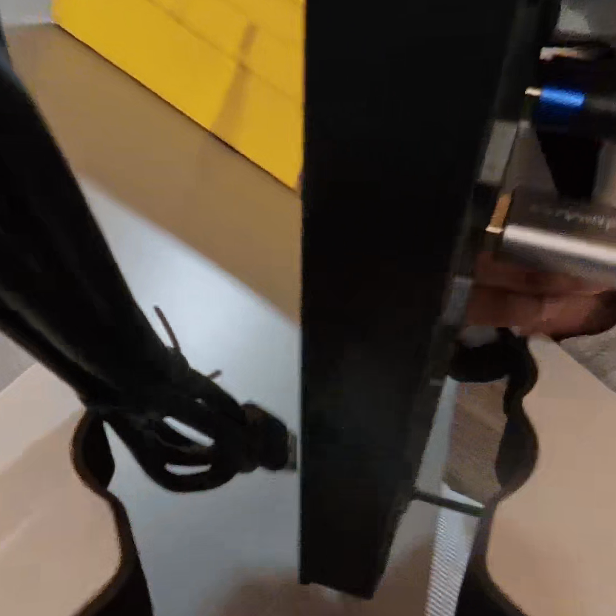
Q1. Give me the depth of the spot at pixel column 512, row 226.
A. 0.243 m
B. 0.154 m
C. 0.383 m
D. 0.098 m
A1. D. 0.098 m

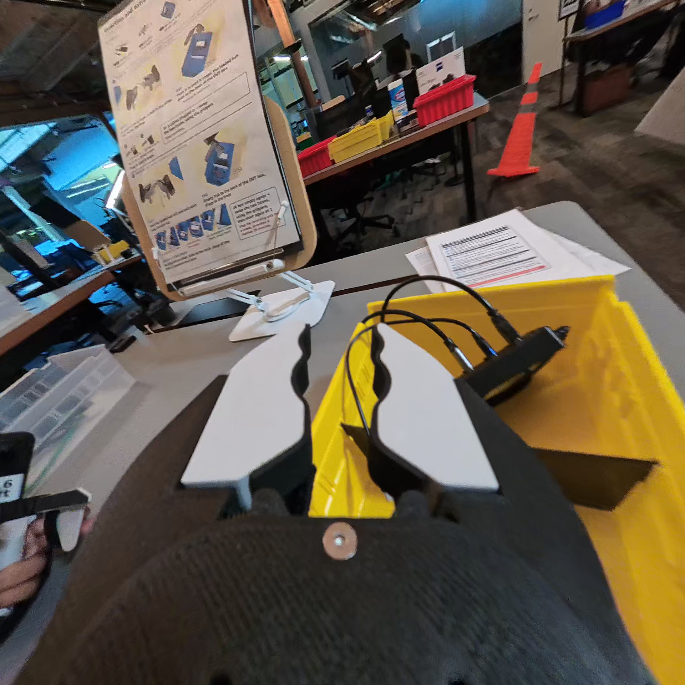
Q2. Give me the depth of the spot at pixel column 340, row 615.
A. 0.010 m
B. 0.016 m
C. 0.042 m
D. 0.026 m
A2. C. 0.042 m

